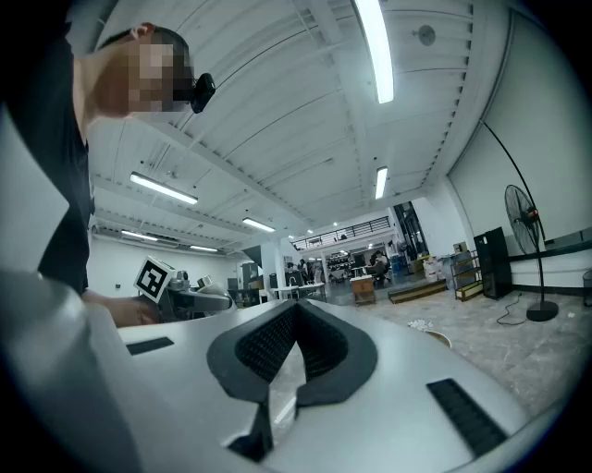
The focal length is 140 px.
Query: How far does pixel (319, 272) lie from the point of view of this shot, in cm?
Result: 484.0
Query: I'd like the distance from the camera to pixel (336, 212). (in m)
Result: 4.380
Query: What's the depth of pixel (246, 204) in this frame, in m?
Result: 3.170
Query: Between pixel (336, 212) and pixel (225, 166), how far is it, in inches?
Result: 136.3
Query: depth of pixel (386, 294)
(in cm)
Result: 341.4
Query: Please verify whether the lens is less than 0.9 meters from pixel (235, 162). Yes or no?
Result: No.
